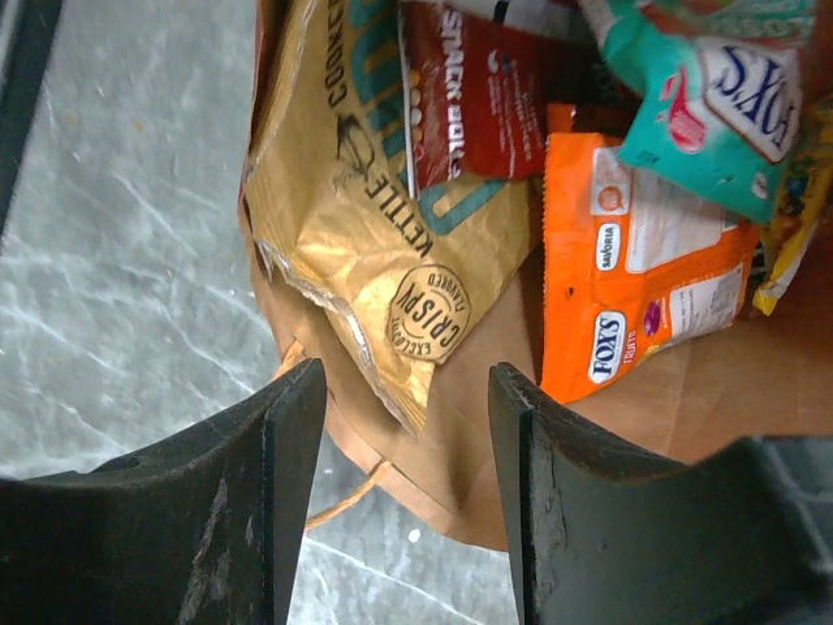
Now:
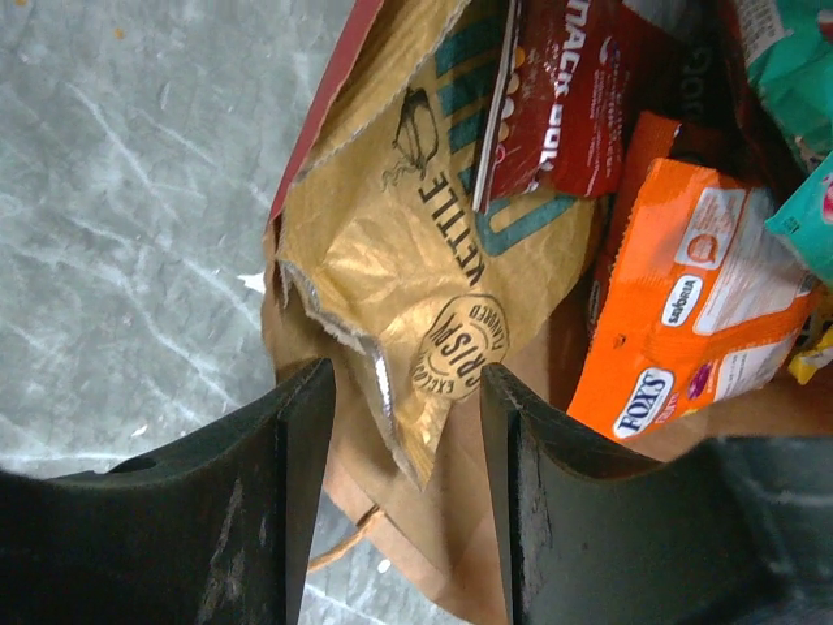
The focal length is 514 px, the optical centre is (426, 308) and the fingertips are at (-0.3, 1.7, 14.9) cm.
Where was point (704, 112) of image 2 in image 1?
[617, 97]
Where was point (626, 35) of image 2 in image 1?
[516, 48]
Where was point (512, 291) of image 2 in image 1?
[465, 262]
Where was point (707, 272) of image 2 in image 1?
[620, 218]
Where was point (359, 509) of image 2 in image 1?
[369, 461]
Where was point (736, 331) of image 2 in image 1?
[671, 267]
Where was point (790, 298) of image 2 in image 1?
[717, 233]
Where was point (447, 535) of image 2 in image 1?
[450, 481]
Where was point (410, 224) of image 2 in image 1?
[362, 215]
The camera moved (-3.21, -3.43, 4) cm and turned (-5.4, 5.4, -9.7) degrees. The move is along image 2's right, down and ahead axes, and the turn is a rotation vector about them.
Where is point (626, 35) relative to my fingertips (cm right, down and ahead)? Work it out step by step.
Match in image 1: (516, 48)
Lens distortion: small
Corrected for the turn = (516, 48) rotated by (5.4, -5.4, 9.7) degrees = (518, 5)
Shift in x = 518 − 626 = -108 px
Pixels from centre = 518 − 426 = 92 px
Depth = (focal length × move right − pixels from centre × move ahead) ÷ shift = (514 × (-3.21) − 92 × 4) ÷ (-108) = (-1649.94 − 368) ÷ (-108) = -2017.94 ÷ (-108) = 18.7 cm
Right of the camera ≈ 7.4 cm
Down from the camera ≈ -10.1 cm
Offset = (right, down, depth) − fingertips = (7.4, -10.1, 18.7) − (-0.3, 1.7, 14.9) = (7.7, -11.8, 3.8) cm
If I closed now, would that point be between the fingertips? no
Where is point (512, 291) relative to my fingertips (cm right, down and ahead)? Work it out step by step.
Match in image 1: (465, 262)
Lens distortion: small
Corrected for the turn = (465, 262) rotated by (5.4, -5.4, 9.7) degrees = (428, 216)
Shift in x = 428 − 512 = -84 px
Pixels from centre = 428 − 426 = 2 px
Depth = (focal length × move right − pixels from centre × move ahead) ÷ shift = (514 × (-3.21) − 2 × 4) ÷ (-84) = (-1649.94 − 8) ÷ (-84) = -1657.94 ÷ (-84) = 19.7 cm
Right of the camera = (x − centre x) × depth ÷ focal length = (512 − 426) × 19.7 ÷ 514 = 3.3 cm
Down from the camera = (y − centre y) × depth ÷ focal length = (291 − 308) × 19.7 ÷ 514 = -0.7 cm
Offset = (right, down, depth) − fingertips = (3.3, -0.7, 19.7) − (-0.3, 1.7, 14.9) = (3.6, -2.4, 4.8) cm
If I closed now, would that point be between the fingertips? no
